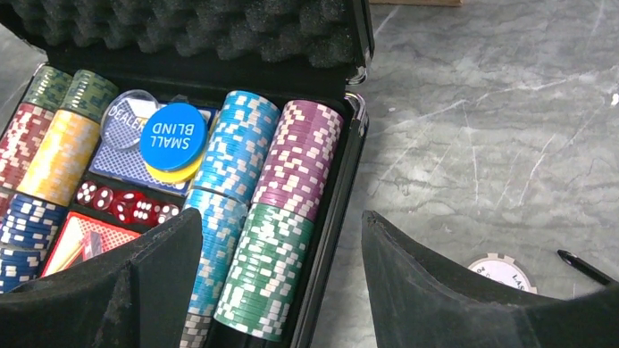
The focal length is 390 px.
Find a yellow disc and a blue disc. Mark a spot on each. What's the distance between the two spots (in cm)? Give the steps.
Yellow disc: at (178, 176), depth: about 25.9 cm
Blue disc: at (172, 137), depth: about 26.3 cm
Gap across the image: about 2.6 cm
Depth gap = 26.3 - 25.9 = 0.4 cm
Straight-line distance = sqrt(gap across the image^2 + depth gap^2) = sqrt(2.6^2 + 0.4^2) = 2.6 cm
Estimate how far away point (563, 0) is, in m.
0.260
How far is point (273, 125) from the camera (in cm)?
24.9
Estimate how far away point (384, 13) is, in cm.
29.8
